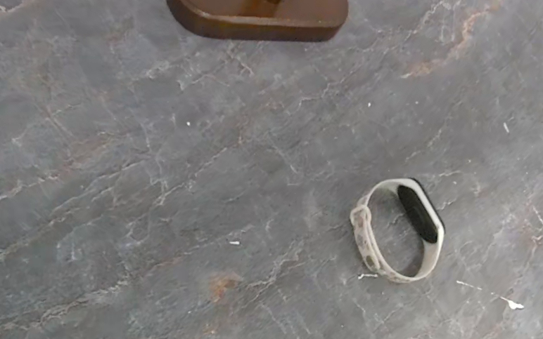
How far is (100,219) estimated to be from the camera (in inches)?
10.03

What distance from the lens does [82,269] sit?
0.792 ft

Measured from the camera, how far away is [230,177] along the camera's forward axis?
0.292 meters

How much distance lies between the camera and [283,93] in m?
0.331

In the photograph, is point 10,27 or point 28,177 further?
point 10,27

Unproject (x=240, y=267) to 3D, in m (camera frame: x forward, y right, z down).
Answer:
(0.271, -0.017, 0.054)

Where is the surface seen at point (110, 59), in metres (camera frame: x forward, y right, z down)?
(0.293, -0.089, -0.054)

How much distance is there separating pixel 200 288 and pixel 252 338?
0.039 metres

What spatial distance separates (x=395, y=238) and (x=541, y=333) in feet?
0.484

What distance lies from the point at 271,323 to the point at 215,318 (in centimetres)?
3.3

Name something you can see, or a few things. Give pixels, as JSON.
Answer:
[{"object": "white band watch", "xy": [399, 230]}]

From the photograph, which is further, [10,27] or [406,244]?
[406,244]

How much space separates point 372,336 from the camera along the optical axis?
0.284 metres

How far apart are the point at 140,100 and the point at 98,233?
0.078 metres

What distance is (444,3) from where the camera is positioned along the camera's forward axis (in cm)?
43.7

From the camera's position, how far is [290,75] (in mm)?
340

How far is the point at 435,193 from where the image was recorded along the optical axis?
0.350 meters

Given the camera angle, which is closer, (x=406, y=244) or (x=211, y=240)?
(x=211, y=240)
